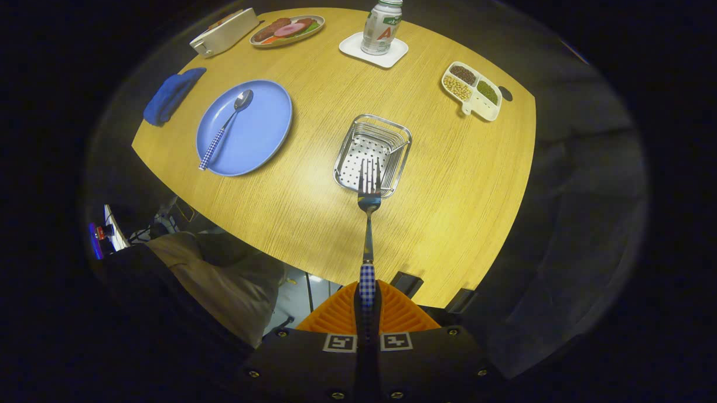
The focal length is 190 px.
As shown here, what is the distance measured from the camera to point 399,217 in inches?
12.44

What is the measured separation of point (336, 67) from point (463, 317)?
715 mm

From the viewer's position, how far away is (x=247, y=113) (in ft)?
0.917

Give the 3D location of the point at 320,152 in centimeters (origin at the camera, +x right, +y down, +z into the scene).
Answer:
(-6.3, -9.2, 30.1)

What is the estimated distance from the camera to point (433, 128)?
30.9 centimetres

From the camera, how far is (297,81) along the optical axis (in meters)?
0.287

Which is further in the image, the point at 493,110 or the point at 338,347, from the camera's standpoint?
the point at 493,110

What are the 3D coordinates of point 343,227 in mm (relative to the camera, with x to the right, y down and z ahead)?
(-25, 49, 312)

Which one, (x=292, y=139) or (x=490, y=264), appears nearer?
(x=292, y=139)

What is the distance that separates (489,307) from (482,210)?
0.901ft

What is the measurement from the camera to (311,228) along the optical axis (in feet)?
1.011

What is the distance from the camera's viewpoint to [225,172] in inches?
10.61

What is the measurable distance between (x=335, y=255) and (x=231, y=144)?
0.302 metres

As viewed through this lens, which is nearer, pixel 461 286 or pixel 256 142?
pixel 256 142

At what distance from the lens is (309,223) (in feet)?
1.008

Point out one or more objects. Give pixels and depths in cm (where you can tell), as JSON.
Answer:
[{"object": "blue cloth", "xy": [170, 94]}, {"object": "blue plate", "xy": [245, 127], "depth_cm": 28.3}, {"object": "round wooden table", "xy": [458, 181], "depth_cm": 31.8}, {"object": "fork", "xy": [369, 222]}, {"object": "wire cutlery holder", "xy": [372, 154]}, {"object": "bottle", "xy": [382, 25]}]

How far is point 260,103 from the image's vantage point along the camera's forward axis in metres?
0.279

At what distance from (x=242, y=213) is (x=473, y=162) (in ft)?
1.456
